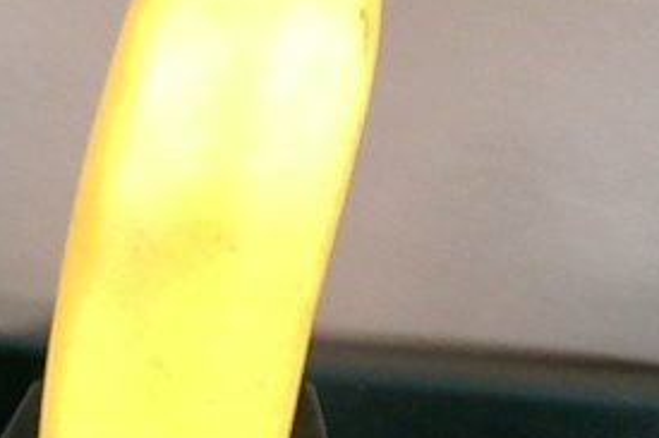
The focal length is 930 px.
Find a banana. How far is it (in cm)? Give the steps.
Position in the image: (224, 142)
Endpoints: (71, 229), (323, 279)
Span in pixels = sqrt((323 - 71)^2 + (279 - 229)^2) = 257 px
Real span ≈ 3.3 cm
Depth = focal length * real span / span in pixels = 930 * 3.3 / 257 = 11.9 cm
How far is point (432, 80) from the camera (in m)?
0.38
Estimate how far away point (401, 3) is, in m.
0.39
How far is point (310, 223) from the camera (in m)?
0.12
